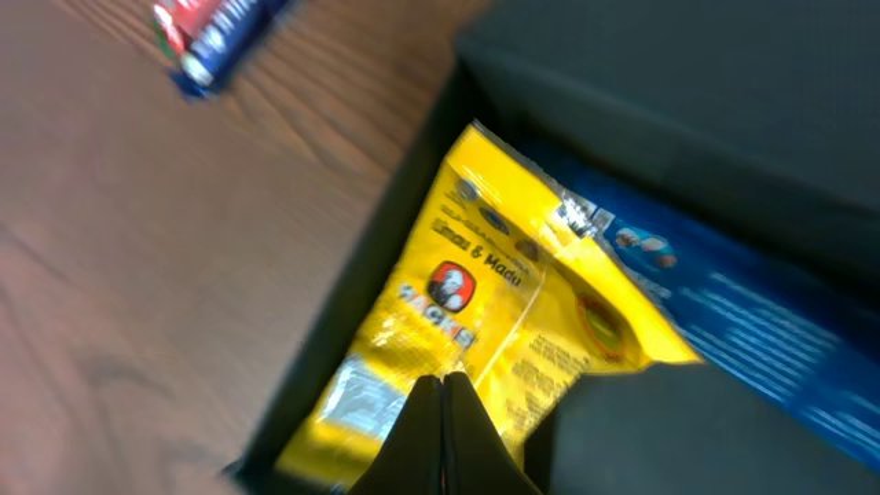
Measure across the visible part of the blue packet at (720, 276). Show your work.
Real size ~ 3.6 cm
Opposite edges: (682, 334), (742, 245)
Apparent size = sqrt((742 - 682)**2 + (334 - 245)**2) = 107 px
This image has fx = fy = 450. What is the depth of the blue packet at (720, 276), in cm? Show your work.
Depth = focal length * real size / apparent size = 450 * 3.6 / 107 = 15.1 cm
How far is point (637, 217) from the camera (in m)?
0.158
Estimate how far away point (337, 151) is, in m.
0.263
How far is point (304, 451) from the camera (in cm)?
18.1
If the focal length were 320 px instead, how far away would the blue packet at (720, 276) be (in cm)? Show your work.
Depth = focal length * real size / apparent size = 320 * 3.6 / 107 = 10.8 cm
